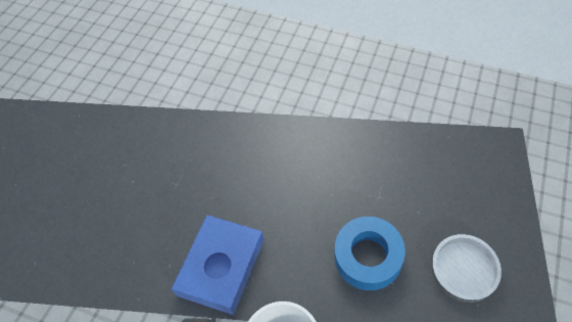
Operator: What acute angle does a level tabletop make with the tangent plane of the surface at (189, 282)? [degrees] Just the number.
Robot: 0
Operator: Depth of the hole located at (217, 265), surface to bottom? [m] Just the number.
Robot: 0.008
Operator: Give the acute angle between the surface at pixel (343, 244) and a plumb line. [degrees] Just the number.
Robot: 90
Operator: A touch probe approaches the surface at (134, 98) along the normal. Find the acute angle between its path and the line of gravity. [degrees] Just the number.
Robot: 0
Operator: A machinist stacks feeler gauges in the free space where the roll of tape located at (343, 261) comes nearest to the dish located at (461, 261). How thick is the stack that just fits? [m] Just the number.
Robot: 0.025
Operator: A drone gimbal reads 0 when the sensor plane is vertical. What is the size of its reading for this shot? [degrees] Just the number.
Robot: 58
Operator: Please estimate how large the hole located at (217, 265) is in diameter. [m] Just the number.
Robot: 0.023
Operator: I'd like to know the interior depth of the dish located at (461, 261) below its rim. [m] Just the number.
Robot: 0.008
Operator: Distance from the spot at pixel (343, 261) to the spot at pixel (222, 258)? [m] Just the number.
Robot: 0.105
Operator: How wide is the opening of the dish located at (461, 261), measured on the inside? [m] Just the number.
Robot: 0.051
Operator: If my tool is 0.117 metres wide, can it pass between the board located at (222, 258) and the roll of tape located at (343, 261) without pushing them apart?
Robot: No.
